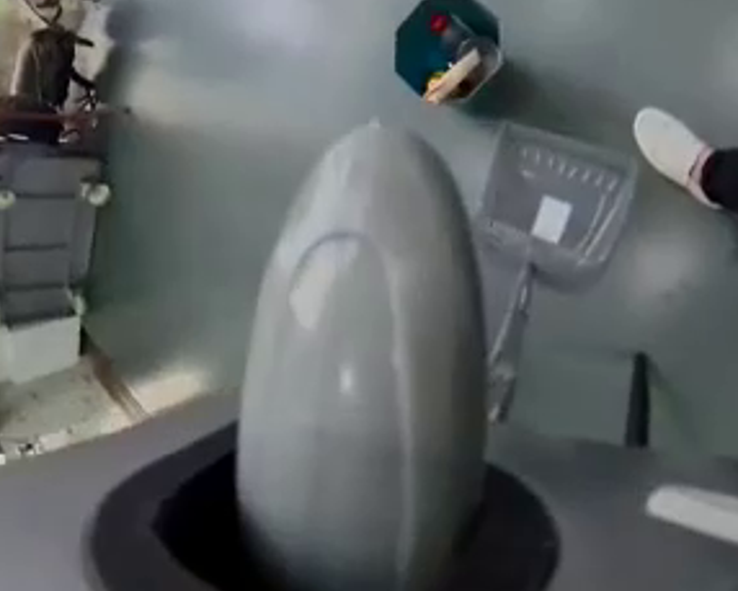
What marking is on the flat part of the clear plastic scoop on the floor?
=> A plain white rectangle, like a label
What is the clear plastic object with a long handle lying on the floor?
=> It looks like a clear plastic dustpan.
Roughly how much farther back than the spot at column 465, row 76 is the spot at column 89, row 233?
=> about 1171 mm
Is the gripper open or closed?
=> I can't tell, because no separate fingers can be clearly made out in the photo.
